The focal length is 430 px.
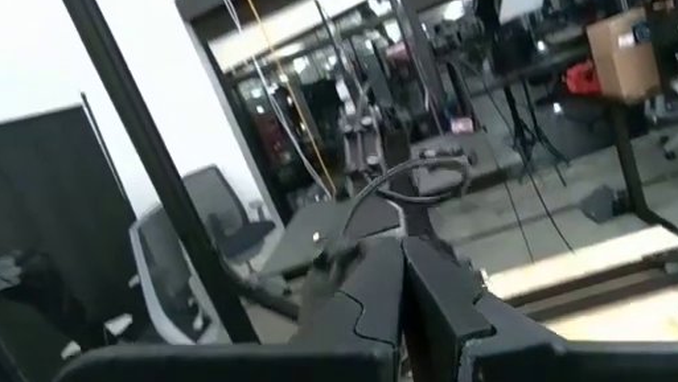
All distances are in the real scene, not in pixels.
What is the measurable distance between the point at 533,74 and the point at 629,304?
310.3cm

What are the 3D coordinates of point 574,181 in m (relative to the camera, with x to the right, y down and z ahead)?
(1.814, -0.071, 3.190)

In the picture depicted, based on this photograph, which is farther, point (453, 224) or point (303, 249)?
point (453, 224)

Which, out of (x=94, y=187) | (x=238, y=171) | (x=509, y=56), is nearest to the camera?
(x=94, y=187)

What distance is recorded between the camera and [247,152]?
377.8cm

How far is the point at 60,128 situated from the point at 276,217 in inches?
71.76

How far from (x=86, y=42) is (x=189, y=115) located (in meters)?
2.943

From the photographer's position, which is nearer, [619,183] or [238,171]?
[619,183]

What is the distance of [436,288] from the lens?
0.247 feet

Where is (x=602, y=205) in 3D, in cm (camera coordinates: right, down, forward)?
(162.9, 9.0, 255.3)

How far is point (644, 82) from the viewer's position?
196.5 centimetres

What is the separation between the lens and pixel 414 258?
0.090 metres

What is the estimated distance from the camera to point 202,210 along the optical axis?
3.489 m

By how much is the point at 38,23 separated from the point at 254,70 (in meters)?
1.554

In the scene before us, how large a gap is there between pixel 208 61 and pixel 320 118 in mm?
1069

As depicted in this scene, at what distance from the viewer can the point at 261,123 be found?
12.435ft

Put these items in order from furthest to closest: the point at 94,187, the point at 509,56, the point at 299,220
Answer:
1. the point at 509,56
2. the point at 94,187
3. the point at 299,220

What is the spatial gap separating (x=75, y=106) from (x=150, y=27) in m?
1.227

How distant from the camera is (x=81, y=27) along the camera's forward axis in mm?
649

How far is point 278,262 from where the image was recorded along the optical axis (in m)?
1.279

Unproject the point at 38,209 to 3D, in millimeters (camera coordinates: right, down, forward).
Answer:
(-1441, 88, 2134)

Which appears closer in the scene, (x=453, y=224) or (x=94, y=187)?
(x=94, y=187)

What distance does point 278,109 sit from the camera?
3686 millimetres
